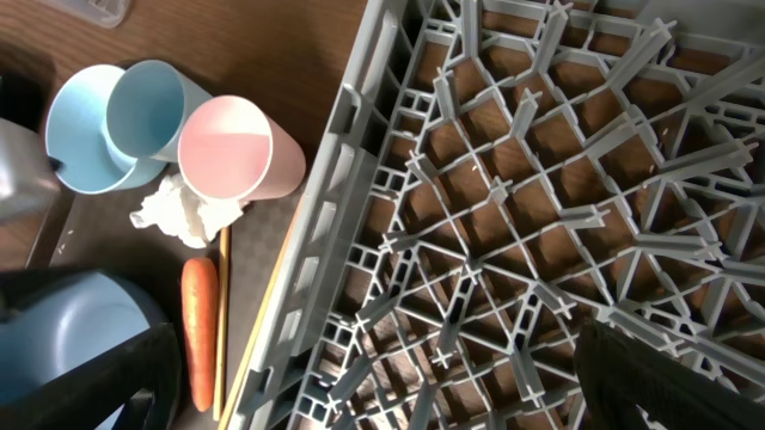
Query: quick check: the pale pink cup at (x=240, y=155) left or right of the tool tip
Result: Left
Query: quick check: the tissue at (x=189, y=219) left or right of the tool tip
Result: Left
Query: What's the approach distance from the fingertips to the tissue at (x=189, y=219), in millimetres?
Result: 239 mm
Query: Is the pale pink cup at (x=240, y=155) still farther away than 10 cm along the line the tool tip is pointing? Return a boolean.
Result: True
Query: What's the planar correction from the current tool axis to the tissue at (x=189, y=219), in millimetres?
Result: Left by 171 mm / down by 78 mm
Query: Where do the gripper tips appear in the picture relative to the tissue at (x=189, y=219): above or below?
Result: Below
